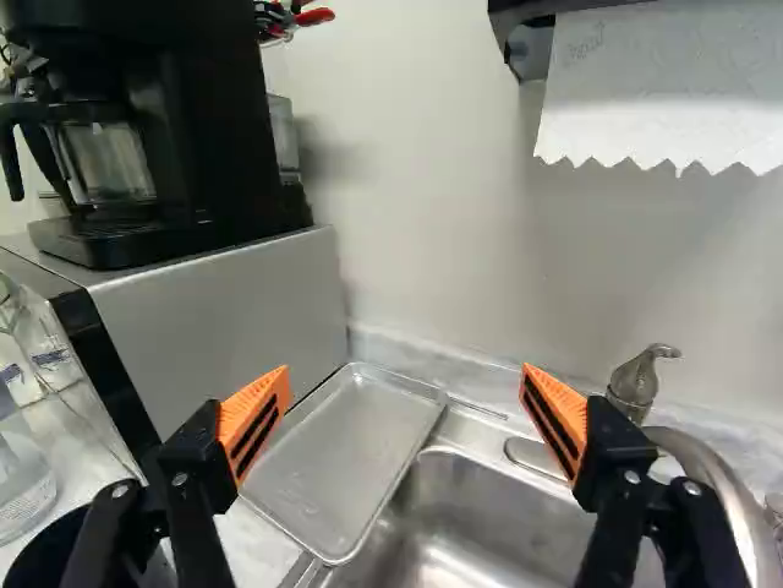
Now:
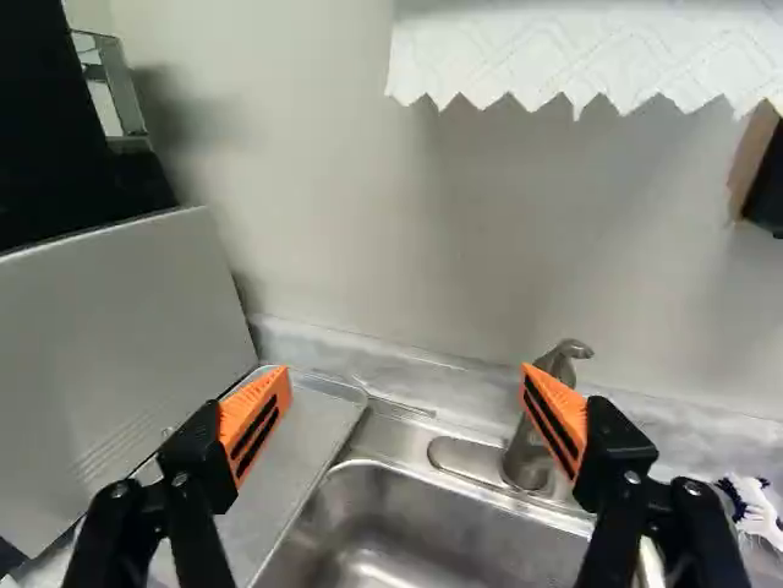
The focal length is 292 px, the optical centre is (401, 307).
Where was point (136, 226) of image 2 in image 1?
[293, 239]
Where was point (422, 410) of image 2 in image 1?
[497, 413]
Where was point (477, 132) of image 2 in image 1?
[569, 173]
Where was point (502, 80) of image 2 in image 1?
[622, 149]
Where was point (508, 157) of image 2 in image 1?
[596, 192]
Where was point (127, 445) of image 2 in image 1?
hidden
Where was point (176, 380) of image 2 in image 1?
[298, 363]
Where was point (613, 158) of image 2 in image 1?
[693, 195]
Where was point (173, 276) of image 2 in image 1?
[308, 279]
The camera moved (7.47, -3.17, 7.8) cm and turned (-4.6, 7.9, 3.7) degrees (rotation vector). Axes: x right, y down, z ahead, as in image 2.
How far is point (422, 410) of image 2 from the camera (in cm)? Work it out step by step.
Match in image 1: (497, 413)
Lens distortion: small
With the camera's turn undone = (497, 413) rotated by (4.6, -7.9, -3.7) degrees = (458, 379)
Disparity in x = 458 - 422 = 36 px
Pixels from centre = 458 - 401 = 57 px
Depth = (focal length · move right - pixels from centre · move ahead) / disparity = (292 · 7.47 - 57 · 7.8) / 36 = (2181.24 - 444.6) / 36 = 1736.64 / 36 = 48.2 cm
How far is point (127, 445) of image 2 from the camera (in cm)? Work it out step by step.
Match in image 1: hidden, so can't triangulate
Estimated depth ≈ 36.1 cm
